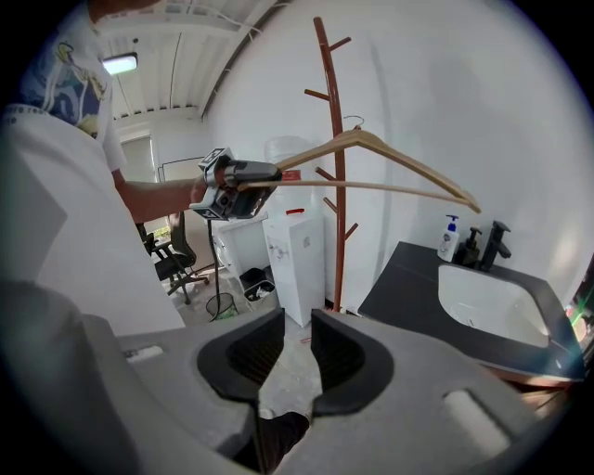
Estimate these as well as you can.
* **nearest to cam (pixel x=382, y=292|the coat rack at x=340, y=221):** Pixel x=382, y=292
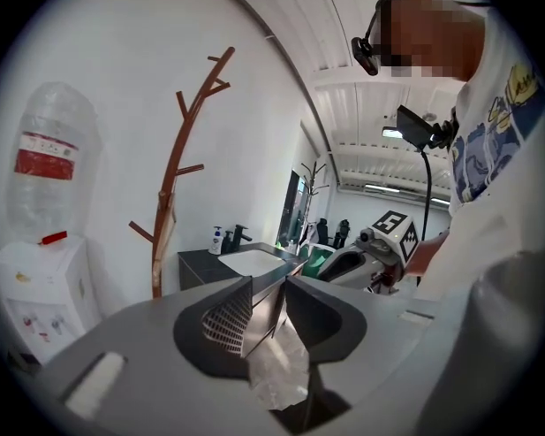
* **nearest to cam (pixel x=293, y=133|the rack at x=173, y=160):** The rack at x=173, y=160
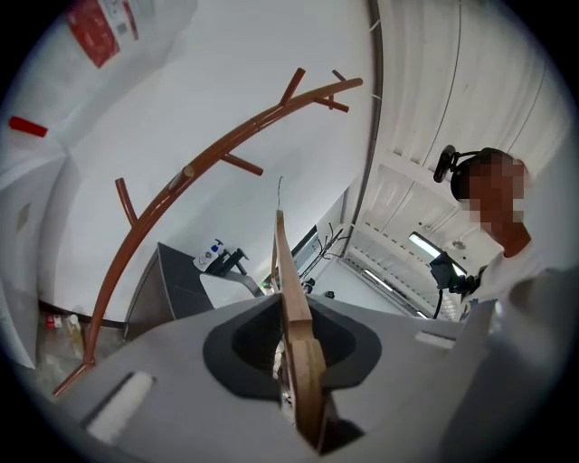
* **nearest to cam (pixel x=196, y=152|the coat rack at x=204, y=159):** The coat rack at x=204, y=159
